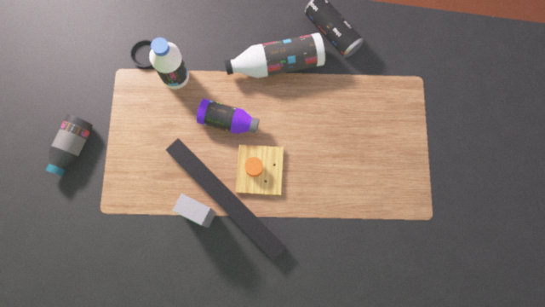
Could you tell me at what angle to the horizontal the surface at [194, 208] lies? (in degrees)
0°
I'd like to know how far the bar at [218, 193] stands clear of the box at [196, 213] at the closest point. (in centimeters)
1.3 cm
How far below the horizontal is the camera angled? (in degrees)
77°
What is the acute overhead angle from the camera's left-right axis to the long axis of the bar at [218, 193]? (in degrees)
45°
